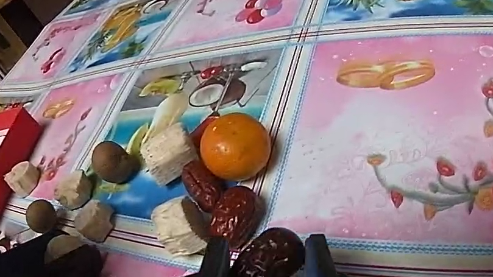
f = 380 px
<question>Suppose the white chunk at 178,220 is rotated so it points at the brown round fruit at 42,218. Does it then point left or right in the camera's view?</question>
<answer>Left.</answer>
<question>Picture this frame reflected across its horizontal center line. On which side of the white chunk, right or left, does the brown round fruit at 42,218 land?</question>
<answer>Left.</answer>
